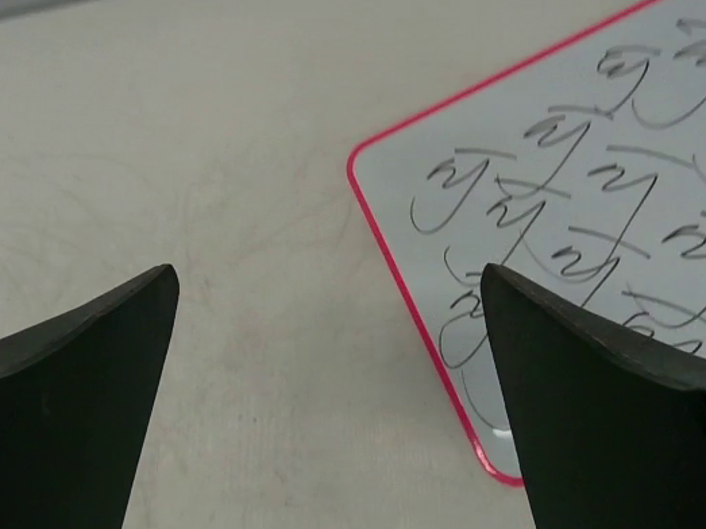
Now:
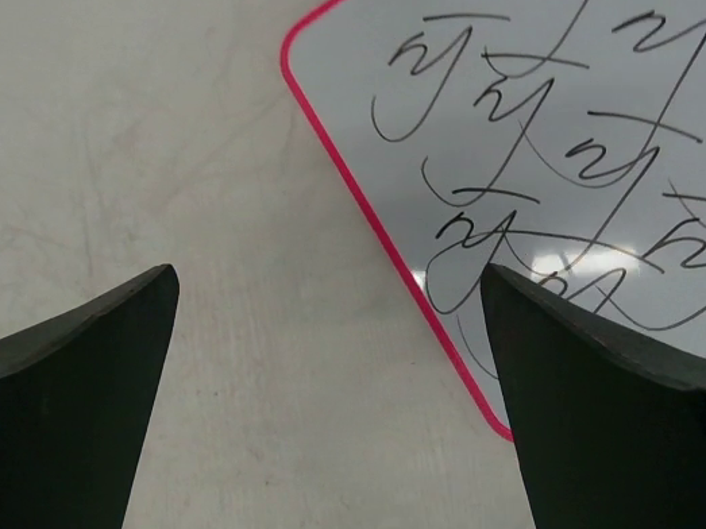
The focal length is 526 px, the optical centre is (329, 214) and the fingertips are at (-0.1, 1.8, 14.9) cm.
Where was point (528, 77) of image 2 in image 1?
[527, 198]
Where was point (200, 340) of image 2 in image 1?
[249, 373]
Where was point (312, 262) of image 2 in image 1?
[350, 318]
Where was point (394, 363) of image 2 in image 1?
[408, 407]
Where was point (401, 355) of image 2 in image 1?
[414, 400]
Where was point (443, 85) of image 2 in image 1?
[465, 197]
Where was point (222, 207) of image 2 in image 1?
[284, 267]
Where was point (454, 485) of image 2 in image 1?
[449, 518]
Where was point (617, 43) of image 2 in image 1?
[591, 183]
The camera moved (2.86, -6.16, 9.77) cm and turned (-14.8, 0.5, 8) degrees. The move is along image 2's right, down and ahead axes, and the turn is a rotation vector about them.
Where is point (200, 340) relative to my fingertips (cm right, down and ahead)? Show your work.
Same point in image 1: (249, 373)
Lens distortion: small
Without the rotation = (249, 373) rotated by (14.8, -0.5, -8) degrees = (261, 242)
Disparity in y = 242 - 340 = -98 px
Pixels from centre = 242 - 214 = 28 px
Depth = (focal length * move down - pixels from centre * move ahead) / disparity = (526 * (-6.16) - 28 * 9.77) / (-98) = (-3240.16 - 273.56) / (-98) = -3513.72 / (-98) = 35.9 cm
Right of the camera = (x - centre x) * depth / focal length = (200 - 329) * 35.9 / 526 = -8.8 cm
Down from the camera = (y - centre y) * depth / focal length = (340 - 214) * 35.9 / 526 = 8.6 cm
Offset = (right, down, depth) - fingertips = (-8.8, 8.6, 35.9) - (-0.1, 1.8, 14.9) = (-8.7, 6.8, 21.0) cm
Is that point where the fingertips would close? no
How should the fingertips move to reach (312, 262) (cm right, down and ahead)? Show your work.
Same point in image 1: (350, 318)
Lens distortion: small
Without the rotation = (350, 318) rotated by (14.8, -0.5, -8) degrees = (350, 178)
Disparity in y = 178 - 262 = -84 px
Pixels from centre = 178 - 214 = -36 px
Depth = (focal length * move down - pixels from centre * move ahead) / disparity = (526 * (-6.16) - (-36) * 9.77) / (-84) = (-3240.16 - (-351.72)) / (-84) = -2888.44 / (-84) = 34.4 cm
Right of the camera = (x - centre x) * depth / focal length = (312 - 329) * 34.4 / 526 = -1.1 cm
Down from the camera = (y - centre y) * depth / focal length = (262 - 214) * 34.4 / 526 = 3.1 cm
Offset = (right, down, depth) - fingertips = (-1.1, 3.1, 34.4) - (-0.1, 1.8, 14.9) = (-1.0, 1.3, 19.5) cm
Is that point where the fingertips would close? no
